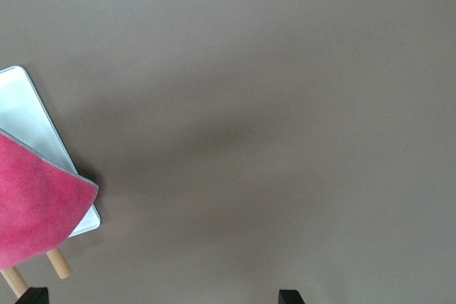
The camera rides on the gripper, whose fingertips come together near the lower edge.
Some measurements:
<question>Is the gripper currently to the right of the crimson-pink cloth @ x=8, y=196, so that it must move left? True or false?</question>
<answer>True</answer>
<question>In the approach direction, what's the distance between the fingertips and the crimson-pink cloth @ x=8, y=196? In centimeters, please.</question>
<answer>~24 cm</answer>
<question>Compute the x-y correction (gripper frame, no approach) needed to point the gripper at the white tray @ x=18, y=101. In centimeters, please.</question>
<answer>Left by 20 cm, up by 9 cm</answer>
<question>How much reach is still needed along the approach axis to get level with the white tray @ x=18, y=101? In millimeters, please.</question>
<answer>~325 mm</answer>
